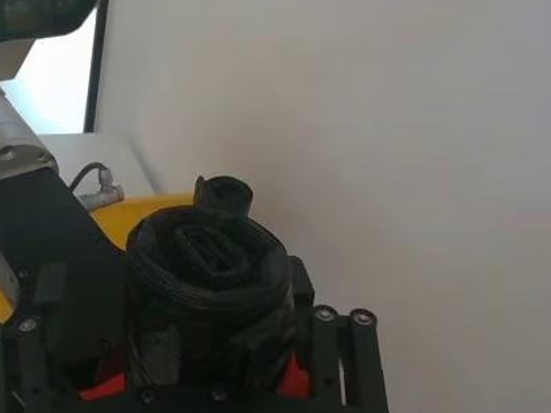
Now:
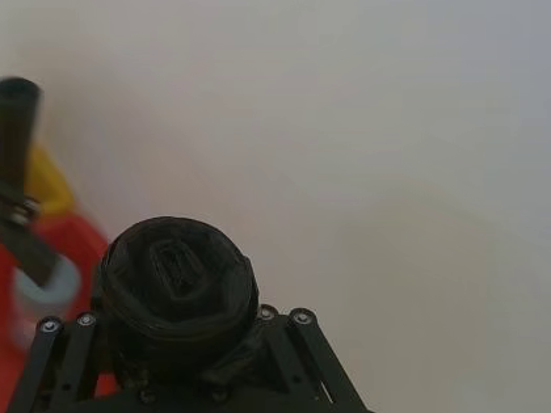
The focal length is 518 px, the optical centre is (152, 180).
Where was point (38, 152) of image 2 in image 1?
hidden
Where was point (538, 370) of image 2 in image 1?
out of view
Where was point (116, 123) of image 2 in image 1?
[333, 230]
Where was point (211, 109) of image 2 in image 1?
[465, 225]
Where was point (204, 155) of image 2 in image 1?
[451, 278]
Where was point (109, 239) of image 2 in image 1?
hidden
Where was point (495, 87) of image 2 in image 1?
out of view
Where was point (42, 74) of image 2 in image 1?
[251, 172]
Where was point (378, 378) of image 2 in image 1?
out of view
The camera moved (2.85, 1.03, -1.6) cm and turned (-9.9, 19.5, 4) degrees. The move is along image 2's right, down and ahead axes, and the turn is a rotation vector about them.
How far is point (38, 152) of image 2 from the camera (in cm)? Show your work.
Same point in image 1: hidden, so can't triangulate
Depth by eye ≈ 51.9 cm
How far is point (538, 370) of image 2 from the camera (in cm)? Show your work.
Same point in image 1: out of view, so can't triangulate
Depth by eye ≈ 21.8 cm
